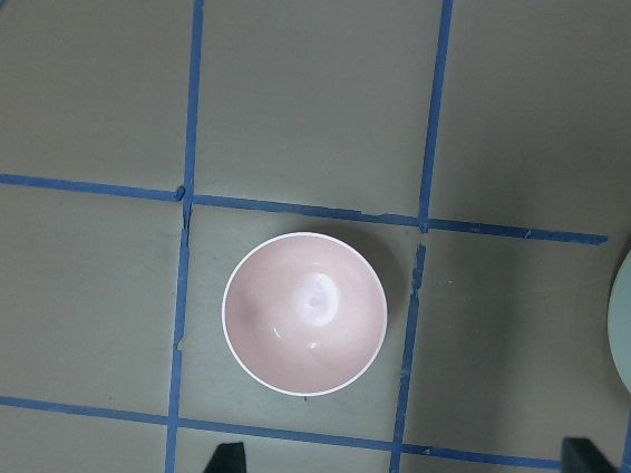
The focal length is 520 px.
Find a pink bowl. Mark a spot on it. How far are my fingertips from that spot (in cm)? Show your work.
Where the fingertips would meet: at (399, 455), depth ≈ 16.0 cm
Pink bowl: at (303, 311), depth ≈ 52.1 cm
Forward = object depth - fingertip depth = 52.1 - 16.0 = 36.1 cm
Right of the fingertips ≈ -6.9 cm
Down from the fingertips ≈ -1.5 cm
Distance = √(forward² + right² + down²) = √(36.1² + (-6.9)² + (-1.5)²) = 36.8 cm
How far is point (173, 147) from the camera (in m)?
0.52
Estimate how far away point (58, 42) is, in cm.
50.9
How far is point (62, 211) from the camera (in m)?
0.53
